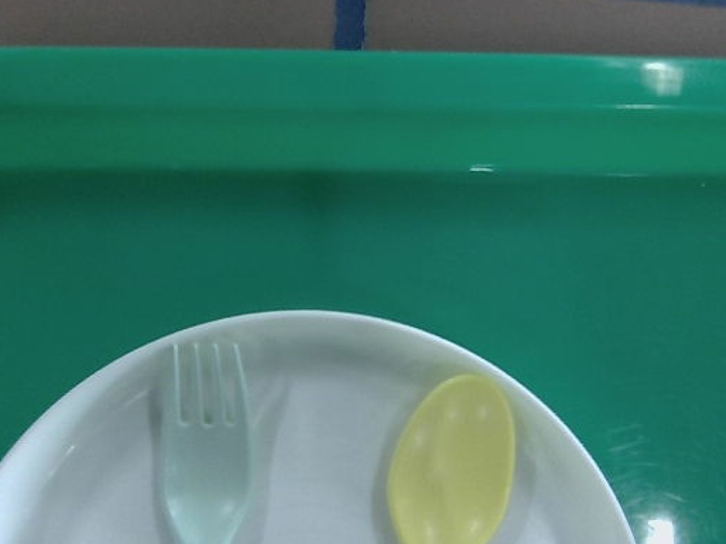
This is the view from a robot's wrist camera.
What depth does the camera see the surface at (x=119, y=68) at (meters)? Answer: It's 0.16 m away.
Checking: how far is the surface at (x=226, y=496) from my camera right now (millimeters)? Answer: Roughly 186 mm from the viewpoint.
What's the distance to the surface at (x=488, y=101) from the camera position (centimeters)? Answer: It's roughly 16 cm from the lens.
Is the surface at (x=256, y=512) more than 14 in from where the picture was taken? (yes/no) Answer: no
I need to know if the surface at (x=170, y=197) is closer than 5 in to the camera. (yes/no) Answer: no
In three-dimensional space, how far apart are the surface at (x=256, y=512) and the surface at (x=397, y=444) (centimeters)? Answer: Straight line: 4 cm.
